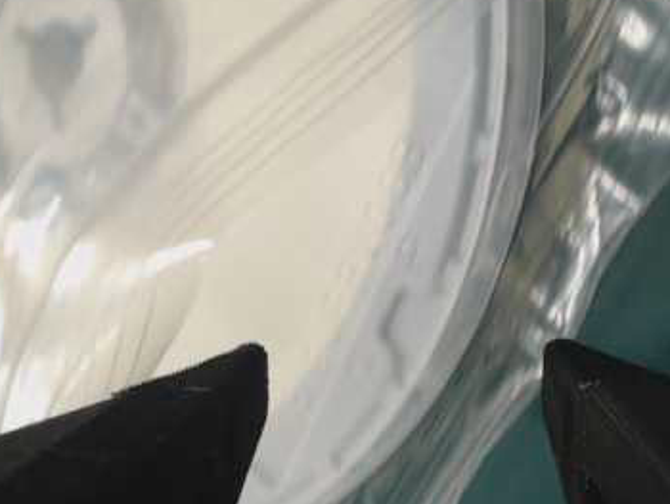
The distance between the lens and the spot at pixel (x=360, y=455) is 8.1 inches.
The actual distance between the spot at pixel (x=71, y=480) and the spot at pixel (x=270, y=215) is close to 4.5 inches.
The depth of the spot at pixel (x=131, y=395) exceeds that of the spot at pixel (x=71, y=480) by 1.1 inches.
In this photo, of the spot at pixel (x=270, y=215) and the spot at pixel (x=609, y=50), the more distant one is the spot at pixel (x=270, y=215).
